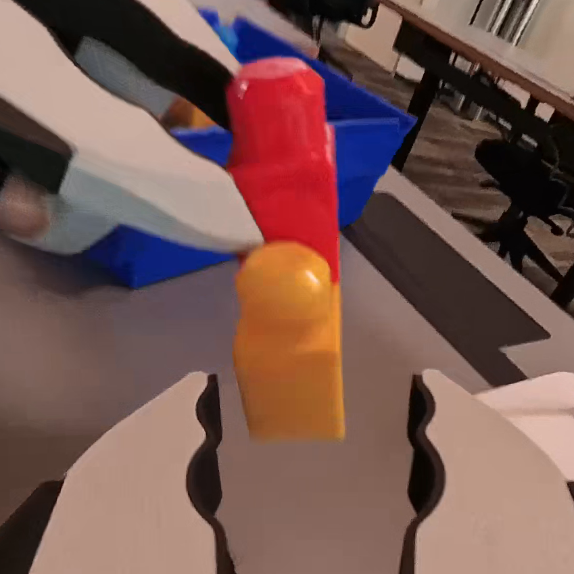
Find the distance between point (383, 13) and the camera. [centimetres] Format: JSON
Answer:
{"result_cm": 545.2}
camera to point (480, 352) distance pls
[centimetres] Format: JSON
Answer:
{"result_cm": 42.3}
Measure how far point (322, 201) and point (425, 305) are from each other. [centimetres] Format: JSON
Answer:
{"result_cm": 31.5}
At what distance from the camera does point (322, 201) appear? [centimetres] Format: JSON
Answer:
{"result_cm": 16.5}
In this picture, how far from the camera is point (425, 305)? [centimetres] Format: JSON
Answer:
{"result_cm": 45.8}
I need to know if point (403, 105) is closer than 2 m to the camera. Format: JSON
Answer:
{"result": false}
